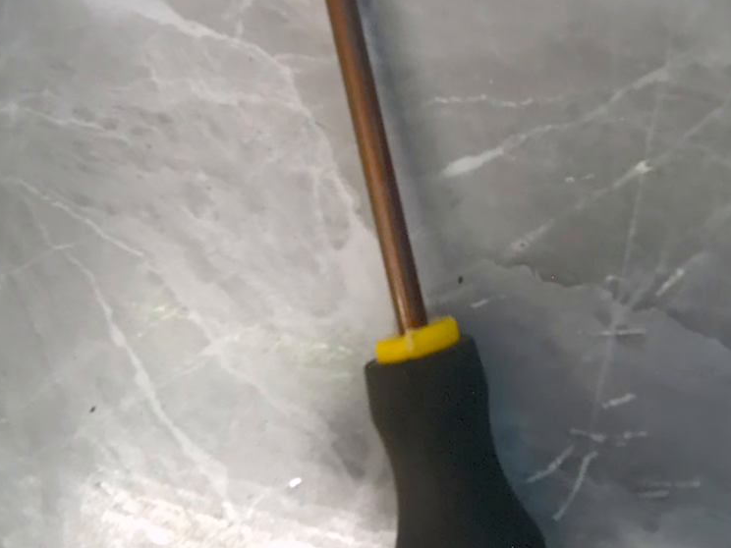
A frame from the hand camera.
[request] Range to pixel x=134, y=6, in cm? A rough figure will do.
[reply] around 12 cm
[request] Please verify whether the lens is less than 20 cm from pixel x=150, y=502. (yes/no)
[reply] yes
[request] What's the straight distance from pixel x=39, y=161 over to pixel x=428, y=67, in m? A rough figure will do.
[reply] around 0.07 m
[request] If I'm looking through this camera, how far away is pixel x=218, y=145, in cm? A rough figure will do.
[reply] around 12 cm
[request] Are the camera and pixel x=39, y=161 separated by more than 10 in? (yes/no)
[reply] no
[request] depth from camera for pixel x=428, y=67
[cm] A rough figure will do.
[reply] around 11 cm
